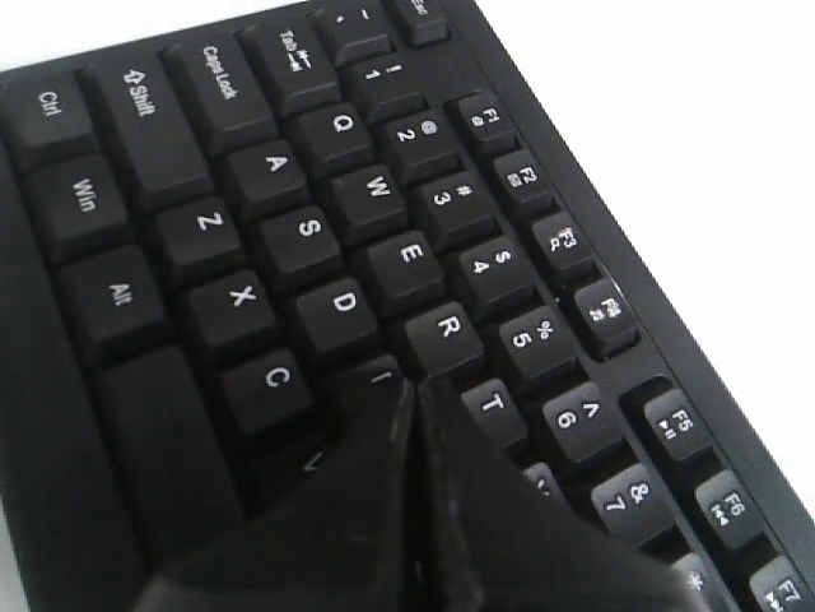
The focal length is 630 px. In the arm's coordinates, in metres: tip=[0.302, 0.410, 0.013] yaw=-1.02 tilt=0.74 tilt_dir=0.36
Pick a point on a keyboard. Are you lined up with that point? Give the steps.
Keyboard: pixel (268, 209)
Spot straight below the gripper: (410, 460)
Offset right in the picture ≈ -0.033 m
Offset up in the picture ≈ 0.053 m
Picture right, in the arm's axes = (cos(yaw), sin(yaw)) = (cos(-1.02), sin(-1.02)) = (0.523, -0.852)
Picture up, in the arm's axes = (-sin(yaw), cos(yaw)) = (0.852, 0.523)
Move = offset right × picture right + offset up × picture up = -0.033 × (0.523, -0.852) + 0.053 × (0.852, 0.523) = (0.028, 0.056) m
New position = tip + move = (0.302, 0.410) + (0.028, 0.056) = (0.330, 0.466) m
Distance to move = √(0.028² + 0.056²) = 0.063 m
Lined up (within 0.02 m)? 0.063 ≥ 0.02, so no
